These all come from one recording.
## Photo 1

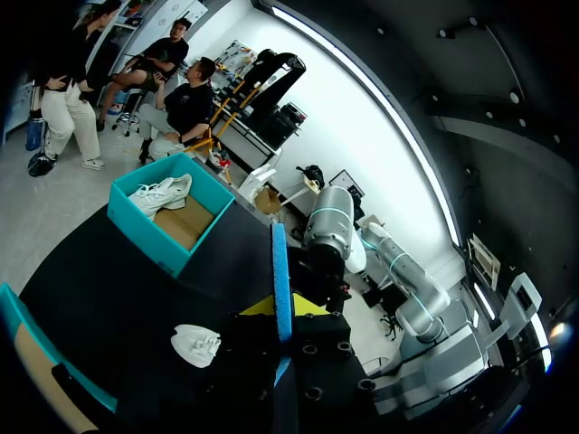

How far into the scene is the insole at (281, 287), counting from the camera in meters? Approx. 0.09 m
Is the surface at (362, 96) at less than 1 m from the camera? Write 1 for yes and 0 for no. 0
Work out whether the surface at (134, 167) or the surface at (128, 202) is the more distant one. The surface at (134, 167)
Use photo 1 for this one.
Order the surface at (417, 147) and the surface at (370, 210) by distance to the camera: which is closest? The surface at (417, 147)
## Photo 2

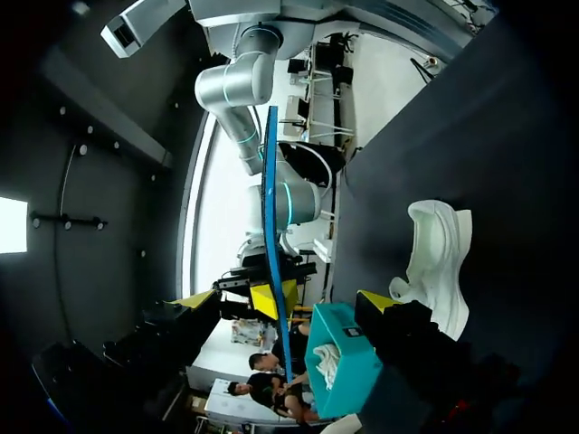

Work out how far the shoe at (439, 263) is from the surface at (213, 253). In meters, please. Approx. 3.31 m
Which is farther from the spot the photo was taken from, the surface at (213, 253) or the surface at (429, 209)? The surface at (213, 253)
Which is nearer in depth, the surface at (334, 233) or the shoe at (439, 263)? The shoe at (439, 263)
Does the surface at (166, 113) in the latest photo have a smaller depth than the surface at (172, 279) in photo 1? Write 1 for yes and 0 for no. 0
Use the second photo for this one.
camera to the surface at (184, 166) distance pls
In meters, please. Approx. 2.79 m
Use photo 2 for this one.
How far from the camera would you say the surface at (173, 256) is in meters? Approx. 2.74 m
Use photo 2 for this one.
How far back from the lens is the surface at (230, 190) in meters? Approx. 3.17 m
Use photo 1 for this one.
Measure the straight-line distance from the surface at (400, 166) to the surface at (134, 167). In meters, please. Approx. 3.86 m
